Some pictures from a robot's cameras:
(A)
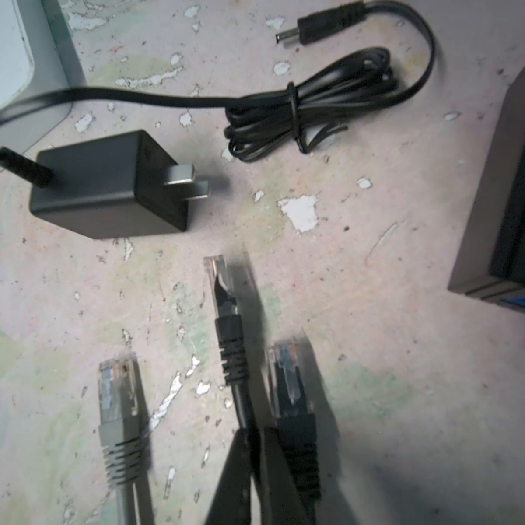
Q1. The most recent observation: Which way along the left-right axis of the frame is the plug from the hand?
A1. left

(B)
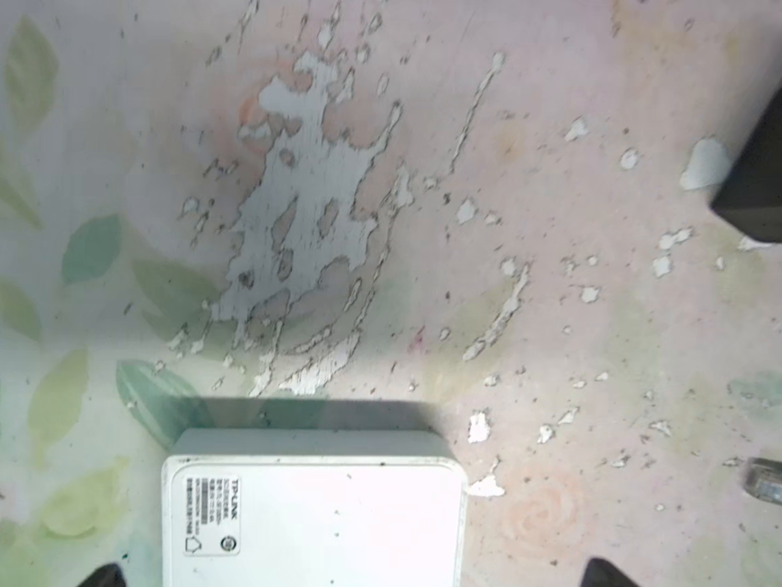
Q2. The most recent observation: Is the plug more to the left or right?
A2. right

